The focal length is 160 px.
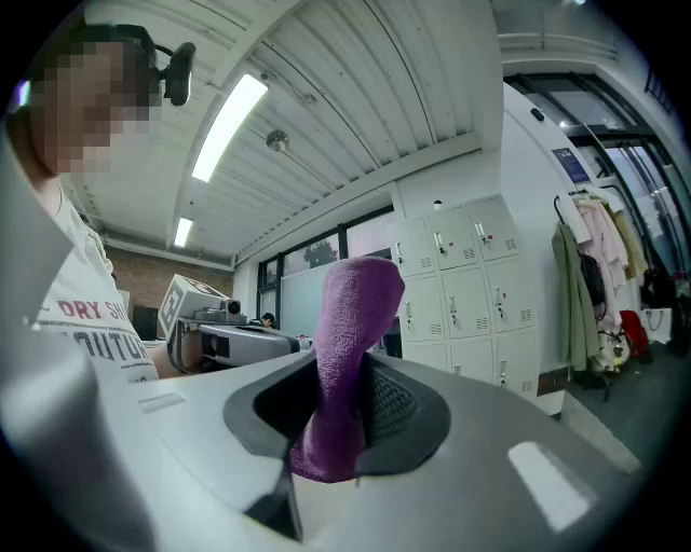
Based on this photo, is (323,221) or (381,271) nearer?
(381,271)

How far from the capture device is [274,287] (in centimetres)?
329.2

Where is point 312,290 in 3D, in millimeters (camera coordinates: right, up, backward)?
(-540, -310, -2768)

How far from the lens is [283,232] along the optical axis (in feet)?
9.493

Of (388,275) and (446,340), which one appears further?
(446,340)

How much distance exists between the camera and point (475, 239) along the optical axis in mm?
931

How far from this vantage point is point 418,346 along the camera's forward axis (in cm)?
101.0

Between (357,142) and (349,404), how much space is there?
2146 millimetres

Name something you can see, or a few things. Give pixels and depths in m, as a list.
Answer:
- cloth (348, 357): 0.086 m

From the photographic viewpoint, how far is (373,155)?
173.0cm

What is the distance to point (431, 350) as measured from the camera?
3.146 feet

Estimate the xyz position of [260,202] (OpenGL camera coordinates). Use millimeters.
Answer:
(-1297, 1104, -2268)

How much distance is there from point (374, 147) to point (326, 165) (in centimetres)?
62.2

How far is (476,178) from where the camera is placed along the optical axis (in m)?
1.352

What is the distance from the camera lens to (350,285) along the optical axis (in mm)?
96

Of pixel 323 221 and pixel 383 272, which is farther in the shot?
pixel 323 221

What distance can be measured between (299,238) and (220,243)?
1.961 meters

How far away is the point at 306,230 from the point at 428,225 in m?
2.078
